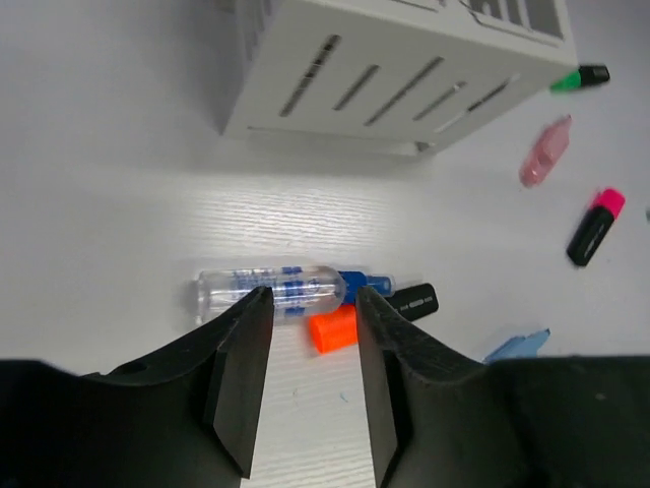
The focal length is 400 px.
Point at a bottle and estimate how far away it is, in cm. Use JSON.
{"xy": [310, 290], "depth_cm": 25.1}
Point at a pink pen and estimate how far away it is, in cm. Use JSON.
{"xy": [551, 144], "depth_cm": 40.2}
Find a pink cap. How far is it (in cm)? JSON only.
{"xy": [610, 198], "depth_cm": 42.5}
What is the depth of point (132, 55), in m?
0.254
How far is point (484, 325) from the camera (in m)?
0.336
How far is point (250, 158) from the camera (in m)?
0.275
